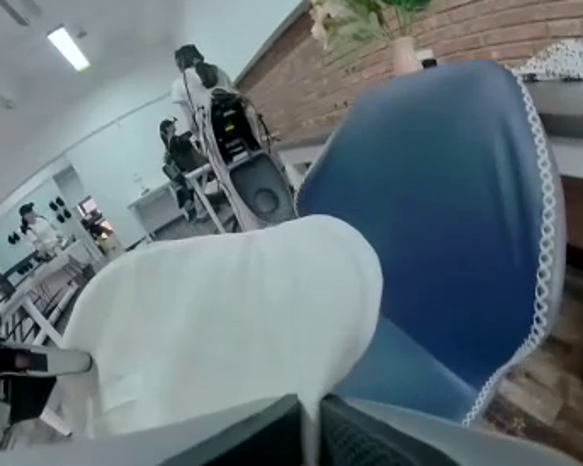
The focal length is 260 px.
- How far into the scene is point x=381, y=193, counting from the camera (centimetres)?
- That's 35.2 centimetres.
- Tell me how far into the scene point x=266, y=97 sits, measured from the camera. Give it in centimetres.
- Point x=266, y=97 sits about 246.9 centimetres away.
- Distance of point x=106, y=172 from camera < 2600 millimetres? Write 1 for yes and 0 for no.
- 0
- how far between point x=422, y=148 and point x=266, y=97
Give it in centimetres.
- Best guess: 255.8 centimetres.
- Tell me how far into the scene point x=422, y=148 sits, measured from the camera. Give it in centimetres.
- It's roughly 27.2 centimetres from the lens.
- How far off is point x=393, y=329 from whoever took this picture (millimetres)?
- Roughly 428 millimetres from the viewpoint.
